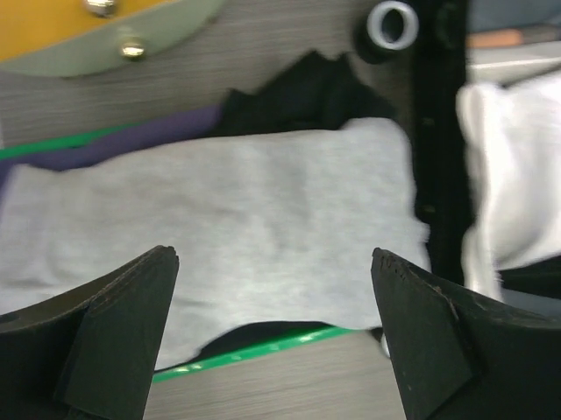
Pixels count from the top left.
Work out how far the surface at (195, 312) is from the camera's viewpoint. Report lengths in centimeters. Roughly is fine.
Roughly 29 centimeters from the viewpoint.
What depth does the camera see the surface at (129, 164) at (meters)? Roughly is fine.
0.26 meters, roughly.
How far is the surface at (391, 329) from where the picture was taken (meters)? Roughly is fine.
I'd say 0.12 meters.
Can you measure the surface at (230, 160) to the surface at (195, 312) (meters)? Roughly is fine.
Roughly 0.14 meters in a straight line.
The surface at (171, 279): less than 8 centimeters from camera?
No
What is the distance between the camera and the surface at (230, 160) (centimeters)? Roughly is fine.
25 centimeters.
